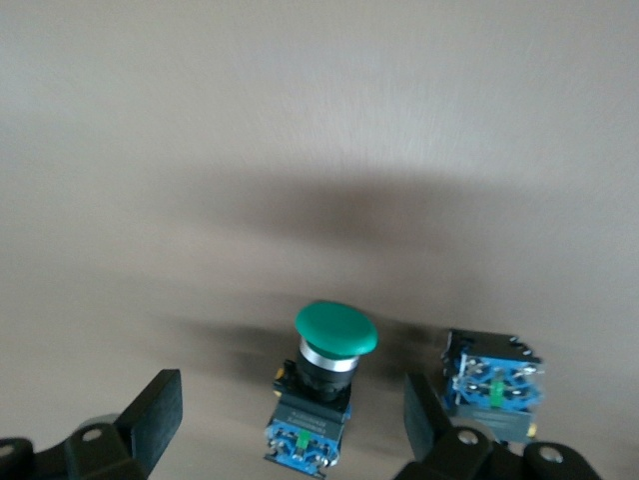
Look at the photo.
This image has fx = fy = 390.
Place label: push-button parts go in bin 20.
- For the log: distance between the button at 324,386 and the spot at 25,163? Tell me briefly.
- About 0.198 metres.
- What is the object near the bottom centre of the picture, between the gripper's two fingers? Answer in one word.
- Button
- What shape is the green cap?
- It is round and slightly domed, like a mushroom top.
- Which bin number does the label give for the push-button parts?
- The label says they go in bin 20.
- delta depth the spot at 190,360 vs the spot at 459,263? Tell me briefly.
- Around 0.032 metres, I think.
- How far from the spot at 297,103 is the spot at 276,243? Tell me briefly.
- Close to 0.068 metres.
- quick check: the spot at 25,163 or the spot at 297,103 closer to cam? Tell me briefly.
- The closer one is the spot at 297,103.
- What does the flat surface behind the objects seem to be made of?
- It seems to be made of brushed metal.
